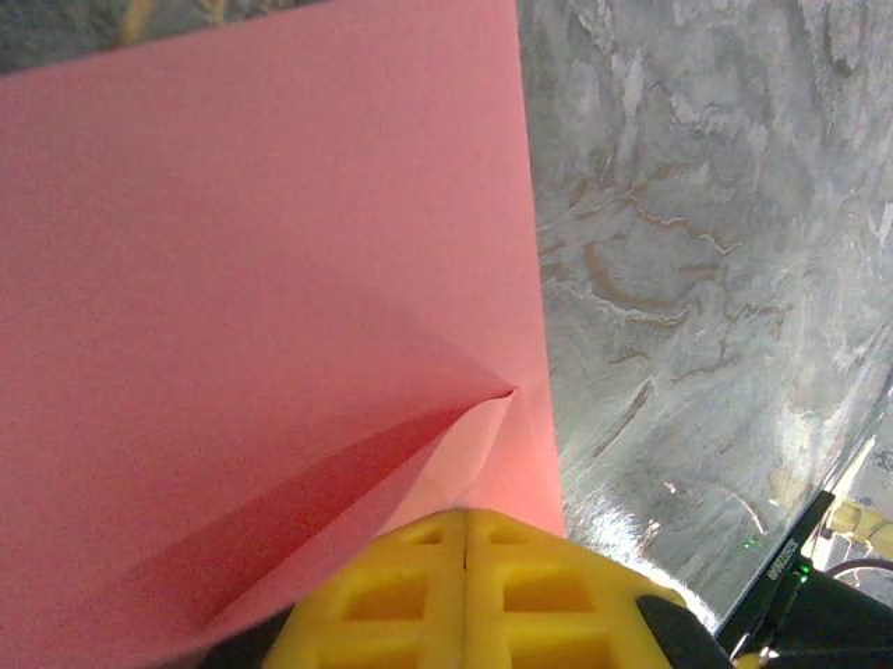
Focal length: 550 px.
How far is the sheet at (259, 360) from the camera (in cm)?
5.8
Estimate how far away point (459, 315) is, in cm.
7.7
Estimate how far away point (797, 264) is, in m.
0.18
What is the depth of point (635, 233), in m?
0.10
